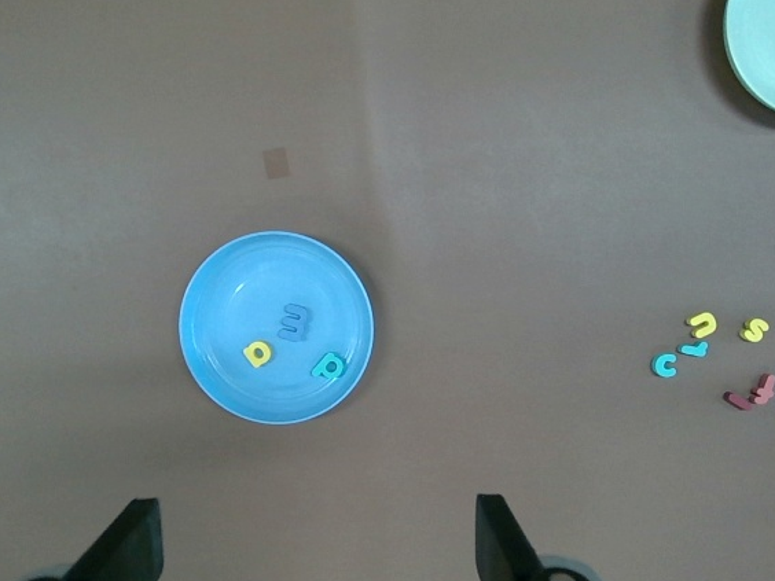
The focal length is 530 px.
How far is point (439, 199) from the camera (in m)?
0.546
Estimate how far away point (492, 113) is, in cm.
53.6
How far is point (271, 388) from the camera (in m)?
0.565
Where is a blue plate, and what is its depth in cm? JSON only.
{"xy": [275, 313], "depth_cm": 55.7}
